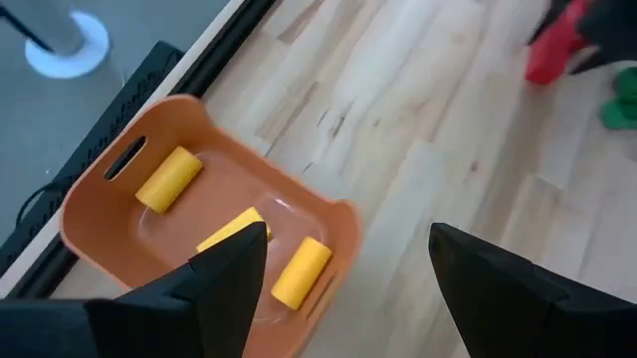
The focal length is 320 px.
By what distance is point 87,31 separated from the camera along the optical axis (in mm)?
1248

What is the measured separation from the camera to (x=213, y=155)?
1.064 feet

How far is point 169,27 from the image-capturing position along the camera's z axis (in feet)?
4.349

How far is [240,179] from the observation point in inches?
12.78

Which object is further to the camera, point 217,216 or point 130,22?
point 130,22

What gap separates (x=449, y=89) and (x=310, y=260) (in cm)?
25.9

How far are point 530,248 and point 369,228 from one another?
17.3cm

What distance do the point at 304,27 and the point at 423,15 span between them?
15.3cm

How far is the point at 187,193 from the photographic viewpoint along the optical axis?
1.042 feet

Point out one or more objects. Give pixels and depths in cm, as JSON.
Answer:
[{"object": "orange plastic bin", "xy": [109, 215], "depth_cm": 27.3}]

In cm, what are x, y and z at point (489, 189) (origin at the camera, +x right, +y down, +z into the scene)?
(18.4, 0.8, 35.1)

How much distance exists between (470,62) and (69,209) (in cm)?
43.4

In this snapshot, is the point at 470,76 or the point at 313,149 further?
the point at 470,76

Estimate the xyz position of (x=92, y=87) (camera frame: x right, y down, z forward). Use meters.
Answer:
(-0.879, -0.366, 1.224)

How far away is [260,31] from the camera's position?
378 mm

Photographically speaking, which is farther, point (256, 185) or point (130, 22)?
point (130, 22)

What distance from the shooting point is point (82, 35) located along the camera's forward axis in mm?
1217

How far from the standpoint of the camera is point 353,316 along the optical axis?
0.306 meters
